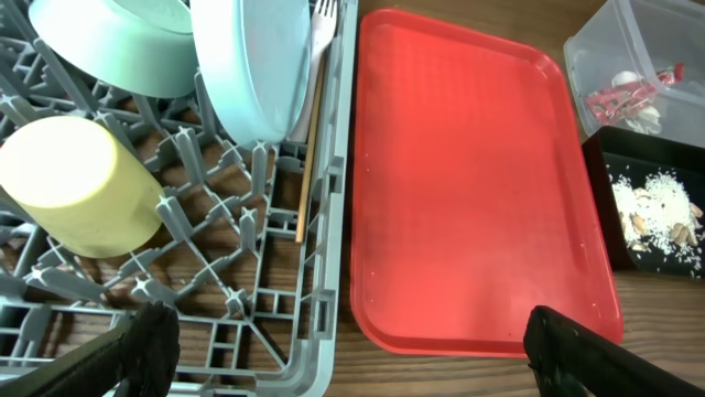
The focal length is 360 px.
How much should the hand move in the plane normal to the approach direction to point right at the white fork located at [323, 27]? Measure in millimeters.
Left 30 millimeters; up 71 millimeters.
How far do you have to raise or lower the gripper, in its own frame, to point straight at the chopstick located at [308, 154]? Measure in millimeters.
Down 39 millimeters.
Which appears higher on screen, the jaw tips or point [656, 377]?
The jaw tips.
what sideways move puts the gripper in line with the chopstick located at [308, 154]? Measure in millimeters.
Left 42 millimeters.
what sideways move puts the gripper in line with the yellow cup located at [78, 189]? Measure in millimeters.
Left 151 millimeters.
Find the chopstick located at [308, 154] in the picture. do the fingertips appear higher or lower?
Lower.
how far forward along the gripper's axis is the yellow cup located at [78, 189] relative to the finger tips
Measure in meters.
0.106 meters.
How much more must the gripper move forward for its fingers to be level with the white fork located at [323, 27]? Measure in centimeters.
31.9 centimeters.
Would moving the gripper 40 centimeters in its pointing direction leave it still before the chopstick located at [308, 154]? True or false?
False.
